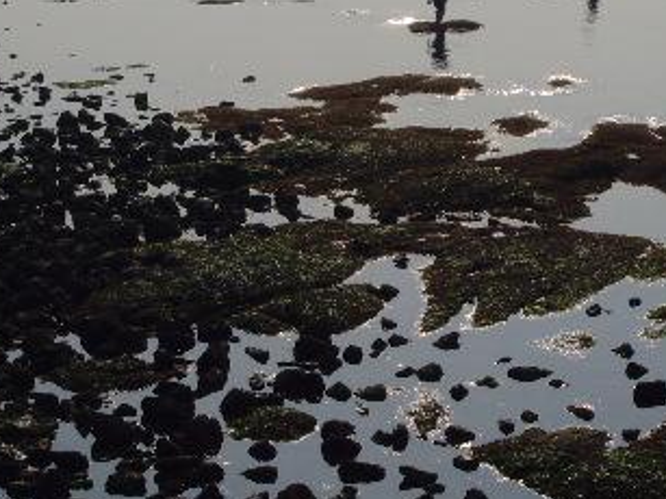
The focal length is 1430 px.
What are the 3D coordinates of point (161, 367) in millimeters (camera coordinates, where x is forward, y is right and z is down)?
(37910, -4428, 3056)

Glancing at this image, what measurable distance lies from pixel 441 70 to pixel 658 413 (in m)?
43.0

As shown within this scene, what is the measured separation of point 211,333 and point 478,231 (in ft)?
40.6

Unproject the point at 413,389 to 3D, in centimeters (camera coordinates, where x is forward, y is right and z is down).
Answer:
(3676, 206, 357)

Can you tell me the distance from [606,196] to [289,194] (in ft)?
38.9

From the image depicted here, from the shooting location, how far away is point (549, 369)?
124ft

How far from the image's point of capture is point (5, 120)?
6256cm

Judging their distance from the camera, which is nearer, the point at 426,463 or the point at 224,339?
the point at 426,463

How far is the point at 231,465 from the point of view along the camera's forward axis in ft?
108

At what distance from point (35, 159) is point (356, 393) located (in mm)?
22582

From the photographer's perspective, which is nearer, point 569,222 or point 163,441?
point 163,441

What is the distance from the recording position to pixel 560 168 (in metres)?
55.4

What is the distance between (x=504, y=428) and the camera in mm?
34089

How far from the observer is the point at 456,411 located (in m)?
35.5

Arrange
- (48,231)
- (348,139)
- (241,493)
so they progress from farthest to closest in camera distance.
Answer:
(348,139) > (48,231) > (241,493)

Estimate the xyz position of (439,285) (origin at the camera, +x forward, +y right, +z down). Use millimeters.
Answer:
(43491, 3237, 1091)

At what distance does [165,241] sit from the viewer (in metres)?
46.7

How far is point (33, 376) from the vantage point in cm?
3708

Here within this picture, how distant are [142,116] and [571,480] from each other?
121 ft

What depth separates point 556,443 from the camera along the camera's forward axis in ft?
108

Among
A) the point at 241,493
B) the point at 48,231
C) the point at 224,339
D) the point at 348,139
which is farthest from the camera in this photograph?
the point at 348,139

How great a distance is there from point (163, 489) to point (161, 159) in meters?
25.7

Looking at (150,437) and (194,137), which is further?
(194,137)
